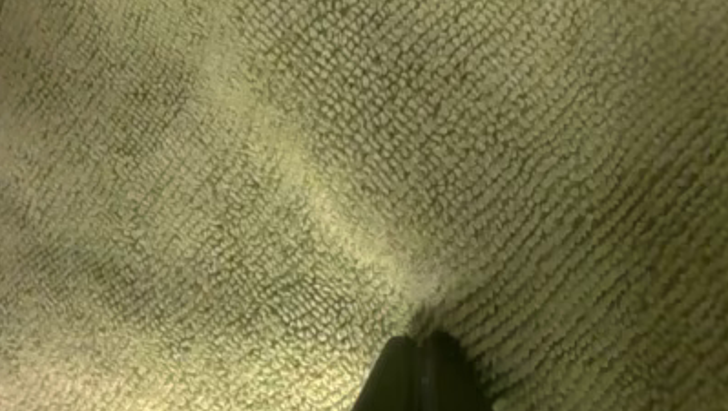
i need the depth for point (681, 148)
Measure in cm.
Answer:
7.3cm
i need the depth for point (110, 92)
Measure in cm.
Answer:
11.7cm
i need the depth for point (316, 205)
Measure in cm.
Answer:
10.1cm
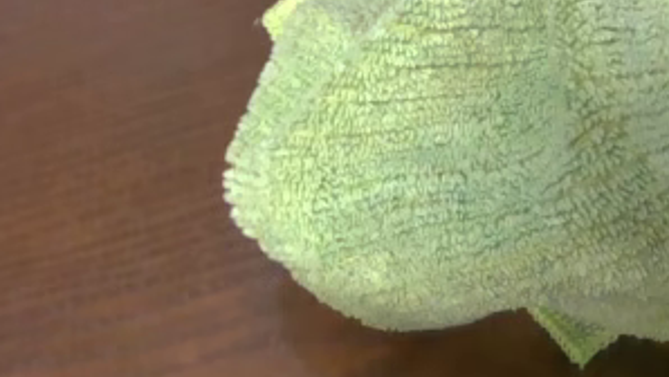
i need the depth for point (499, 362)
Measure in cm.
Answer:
18.2cm
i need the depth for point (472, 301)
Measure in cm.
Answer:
11.7cm
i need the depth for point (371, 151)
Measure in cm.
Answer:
11.6cm
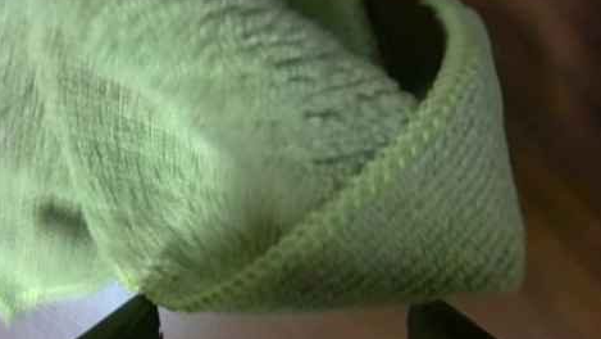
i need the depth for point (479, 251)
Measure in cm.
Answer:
8.2cm
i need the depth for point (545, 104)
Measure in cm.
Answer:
13.4cm
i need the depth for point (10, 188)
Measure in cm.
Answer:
12.9cm
